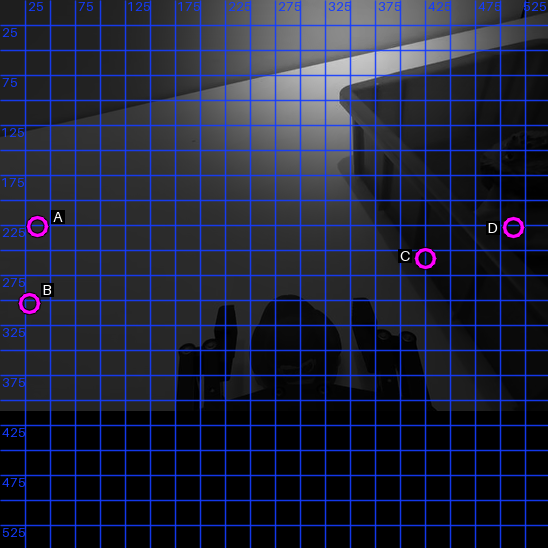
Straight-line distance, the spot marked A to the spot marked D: 33.5 cm.
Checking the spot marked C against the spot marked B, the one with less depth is the spot marked C.
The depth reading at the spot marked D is 16.8 cm.
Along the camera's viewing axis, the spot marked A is 27.8 cm out.
